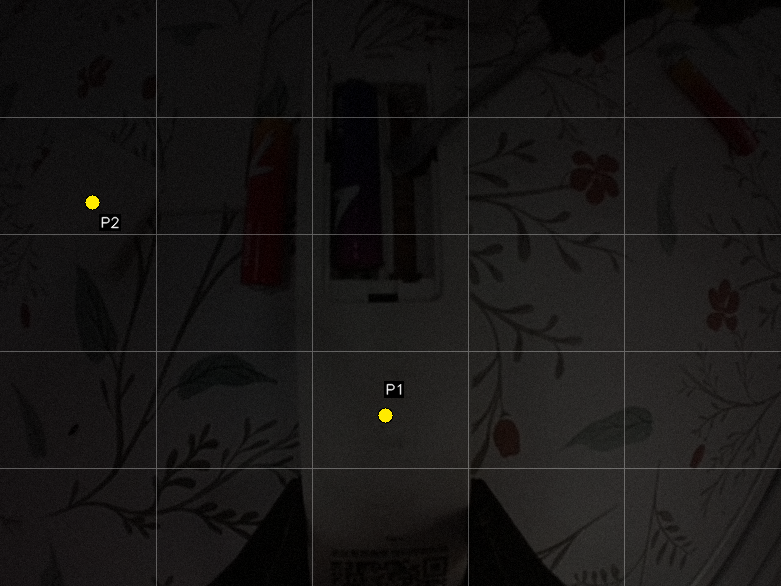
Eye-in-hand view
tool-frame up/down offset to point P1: 3.1 centimeters up.
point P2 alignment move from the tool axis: 8.4 centimeters to the left, then 6.8 centimeters up.
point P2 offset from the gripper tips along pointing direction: 3.4 centimeters.
